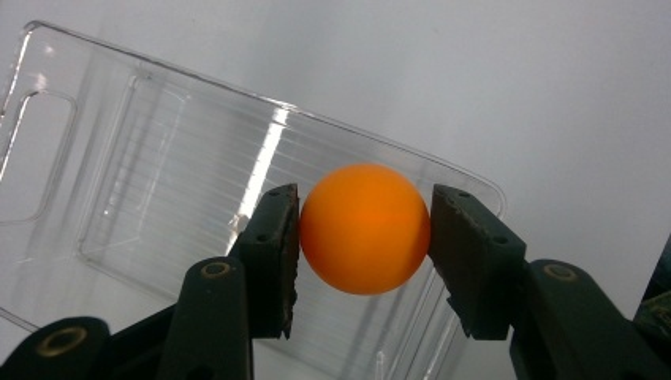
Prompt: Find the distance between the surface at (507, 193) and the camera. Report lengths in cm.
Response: 22.0 centimeters from the camera.

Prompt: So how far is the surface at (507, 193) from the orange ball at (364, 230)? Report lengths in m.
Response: That's roughly 0.176 meters.

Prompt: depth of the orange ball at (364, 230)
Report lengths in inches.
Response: Around 3.1 inches.

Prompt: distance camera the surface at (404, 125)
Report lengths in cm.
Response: That's 22.8 centimeters.

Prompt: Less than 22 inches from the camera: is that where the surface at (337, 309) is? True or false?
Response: true

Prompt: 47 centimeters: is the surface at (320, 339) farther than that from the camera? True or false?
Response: false

